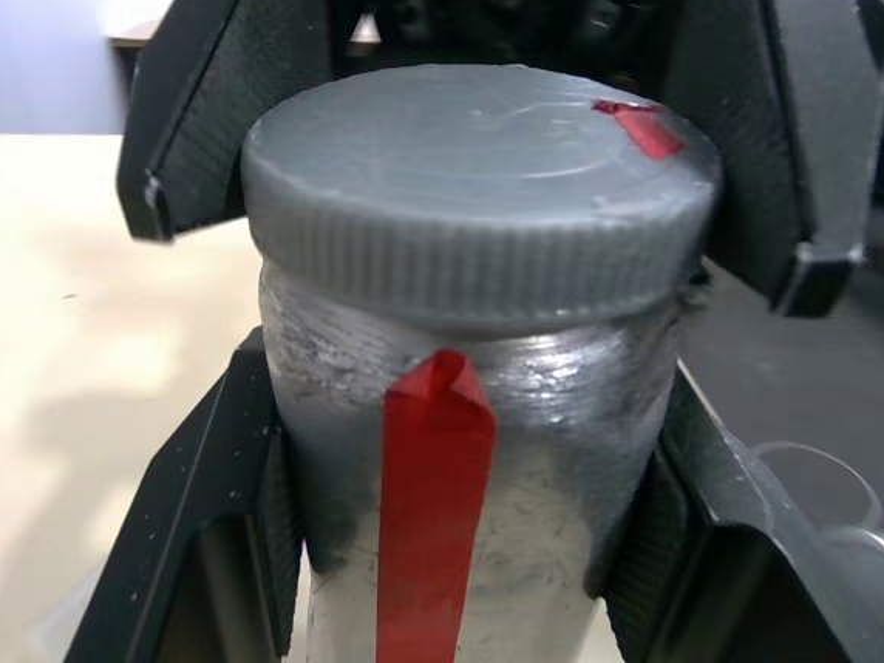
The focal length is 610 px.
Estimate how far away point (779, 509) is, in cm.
5.8
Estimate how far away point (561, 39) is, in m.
0.107
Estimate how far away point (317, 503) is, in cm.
6.7
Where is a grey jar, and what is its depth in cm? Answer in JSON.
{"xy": [546, 445], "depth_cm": 5.6}
